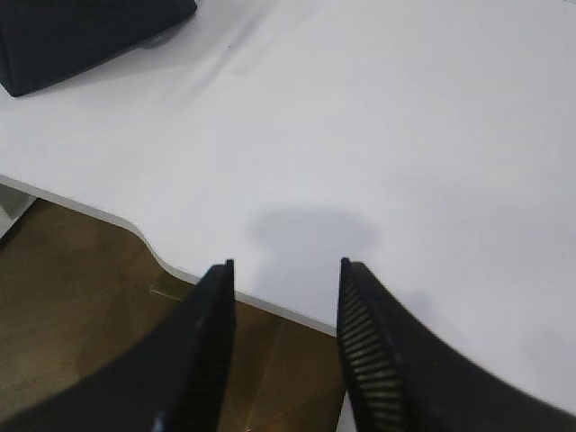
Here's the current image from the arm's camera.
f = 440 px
### if the hand moves 0.6 meters straight ahead, does it still fall short of the lunch bag @ [81, 31]
Reply YES or NO.
NO

### Q: in the tool frame, how should the end effector translate to align with the lunch bag @ [81, 31]? Roughly is fine. Use a full sentence.
In the wrist camera view, aligning the jaws with the lunch bag @ [81, 31] takes a move of 0.19 meters to the left and 0.04 meters up.

